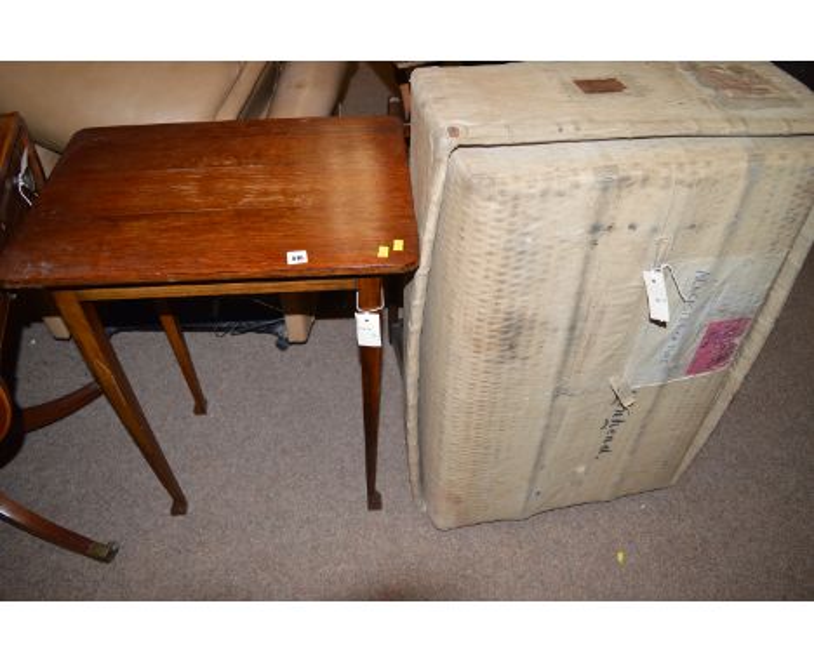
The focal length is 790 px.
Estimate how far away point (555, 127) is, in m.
1.023
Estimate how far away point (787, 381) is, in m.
1.783
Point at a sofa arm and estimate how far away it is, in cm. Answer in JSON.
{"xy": [308, 89], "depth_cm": 164.8}
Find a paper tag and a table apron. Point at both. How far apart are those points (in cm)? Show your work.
Paper tag: at (656, 296), depth ≈ 108.3 cm
Table apron: at (211, 289), depth ≈ 112.1 cm
Gap in the image plane ≈ 61.9 cm
Depth gap = 112.1 - 108.3 = 3.8 cm
Straight-line distance = √(gap in the image plane² + depth gap²) = √(61.9² + 3.8²) = 62.0 cm
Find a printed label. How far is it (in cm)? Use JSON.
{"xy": [719, 345], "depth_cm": 123.5}
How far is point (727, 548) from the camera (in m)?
1.489
